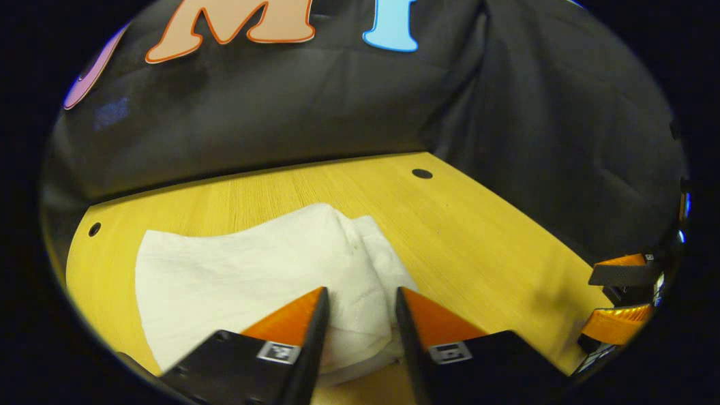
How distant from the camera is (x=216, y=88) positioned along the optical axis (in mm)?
293

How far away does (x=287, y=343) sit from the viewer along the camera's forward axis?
7.3 cm

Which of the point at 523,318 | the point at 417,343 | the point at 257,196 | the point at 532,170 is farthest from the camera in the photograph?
the point at 532,170

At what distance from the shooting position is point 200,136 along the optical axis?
1.104 ft

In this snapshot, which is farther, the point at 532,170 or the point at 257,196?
the point at 532,170

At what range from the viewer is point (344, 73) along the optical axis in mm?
404

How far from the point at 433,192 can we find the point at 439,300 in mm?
285

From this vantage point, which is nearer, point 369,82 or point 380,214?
point 380,214

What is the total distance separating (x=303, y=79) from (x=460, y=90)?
49.8cm

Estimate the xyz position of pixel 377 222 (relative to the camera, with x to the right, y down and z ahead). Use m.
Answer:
(0.028, 0.037, 0.351)

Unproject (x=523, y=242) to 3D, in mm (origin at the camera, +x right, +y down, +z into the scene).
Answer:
(320, 90, 335)

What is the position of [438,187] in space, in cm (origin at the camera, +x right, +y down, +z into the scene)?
(18.1, -3.8, 47.7)

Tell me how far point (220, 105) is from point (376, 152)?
0.413m

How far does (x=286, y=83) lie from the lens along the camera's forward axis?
36.5cm

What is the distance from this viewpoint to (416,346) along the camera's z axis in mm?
73

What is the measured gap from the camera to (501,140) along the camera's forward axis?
61.5 cm

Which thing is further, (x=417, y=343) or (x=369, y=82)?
(x=369, y=82)

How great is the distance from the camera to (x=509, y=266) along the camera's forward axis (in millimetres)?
282

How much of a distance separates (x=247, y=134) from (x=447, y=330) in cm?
47.6

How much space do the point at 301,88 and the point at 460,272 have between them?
47.9cm

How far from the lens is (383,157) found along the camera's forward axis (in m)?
0.592

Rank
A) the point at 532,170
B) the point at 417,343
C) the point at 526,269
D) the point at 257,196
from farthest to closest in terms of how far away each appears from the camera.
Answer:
the point at 532,170 > the point at 257,196 > the point at 526,269 > the point at 417,343

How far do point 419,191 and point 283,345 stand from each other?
0.426 metres
